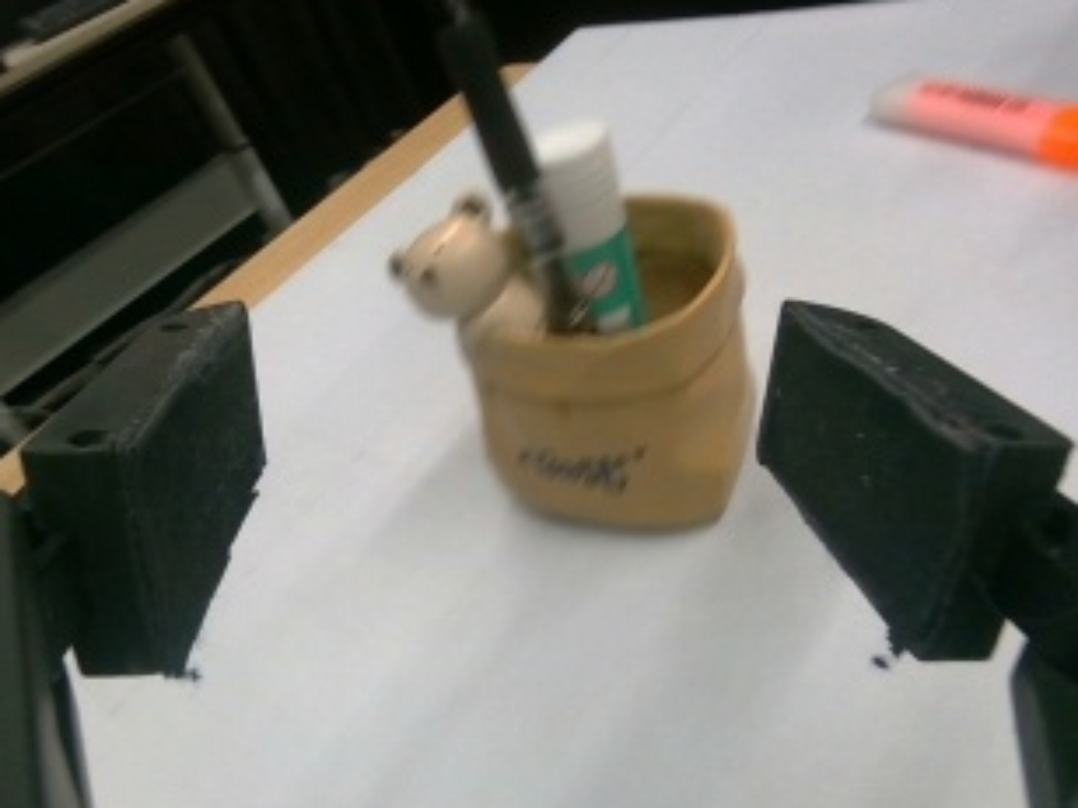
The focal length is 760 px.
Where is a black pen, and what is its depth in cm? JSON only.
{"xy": [470, 57], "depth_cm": 16.8}
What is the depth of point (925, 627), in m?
0.08
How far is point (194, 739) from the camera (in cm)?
22.7
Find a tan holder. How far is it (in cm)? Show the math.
Pixel: (617, 410)
Edge pixels: (479, 379), (744, 353)
Span in the image = √((744 - 479)² + (379 - 353)²) = 266 px
Physical span ≈ 7.0 cm
Distance from the camera = focal length × physical span / span in the image = 760 × 7.0 / 266 = 20.0 cm
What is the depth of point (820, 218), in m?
0.31
